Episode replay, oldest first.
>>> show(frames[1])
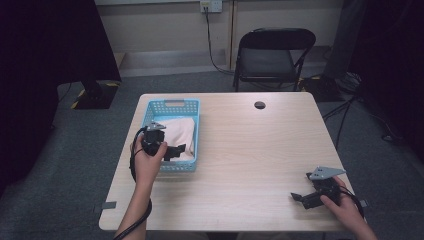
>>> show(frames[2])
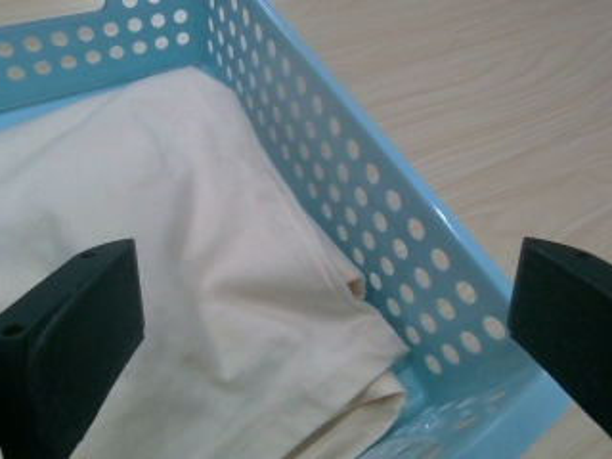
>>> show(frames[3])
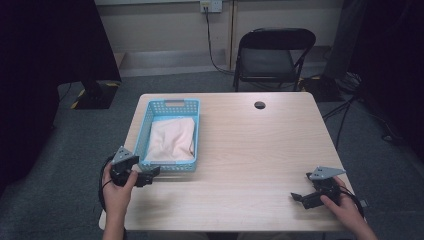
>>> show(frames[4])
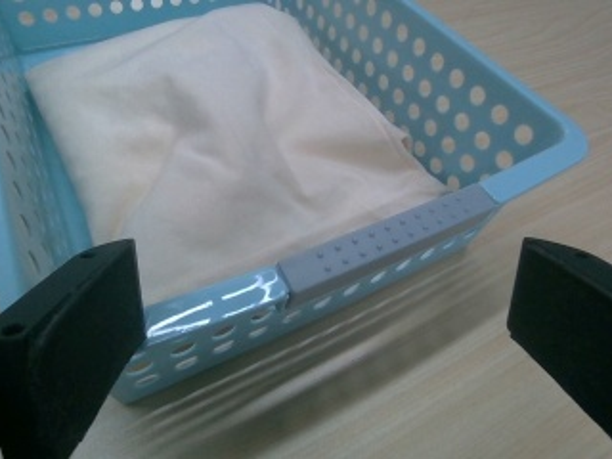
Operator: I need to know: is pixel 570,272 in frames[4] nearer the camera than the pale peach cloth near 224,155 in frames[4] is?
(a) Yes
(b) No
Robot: a
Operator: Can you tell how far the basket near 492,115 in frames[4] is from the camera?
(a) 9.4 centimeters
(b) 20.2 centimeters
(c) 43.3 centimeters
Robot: b
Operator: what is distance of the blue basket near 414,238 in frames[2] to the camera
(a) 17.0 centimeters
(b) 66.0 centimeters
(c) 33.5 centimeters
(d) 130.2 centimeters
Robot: a
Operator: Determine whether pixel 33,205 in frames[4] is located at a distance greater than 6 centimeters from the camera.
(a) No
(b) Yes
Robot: b
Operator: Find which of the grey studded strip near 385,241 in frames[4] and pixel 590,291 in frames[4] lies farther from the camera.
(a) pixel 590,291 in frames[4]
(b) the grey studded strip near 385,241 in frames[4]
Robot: b
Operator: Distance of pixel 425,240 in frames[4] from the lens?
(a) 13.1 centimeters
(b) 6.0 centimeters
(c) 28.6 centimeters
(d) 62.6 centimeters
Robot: a
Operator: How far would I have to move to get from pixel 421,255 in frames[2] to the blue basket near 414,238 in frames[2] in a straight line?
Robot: 0.7 centimeters
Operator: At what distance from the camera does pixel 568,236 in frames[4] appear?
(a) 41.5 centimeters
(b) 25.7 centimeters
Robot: b
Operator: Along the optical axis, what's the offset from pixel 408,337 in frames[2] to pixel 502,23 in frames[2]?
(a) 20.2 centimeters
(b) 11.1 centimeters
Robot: a
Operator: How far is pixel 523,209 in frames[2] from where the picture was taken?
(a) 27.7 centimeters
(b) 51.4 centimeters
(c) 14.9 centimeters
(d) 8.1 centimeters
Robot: a
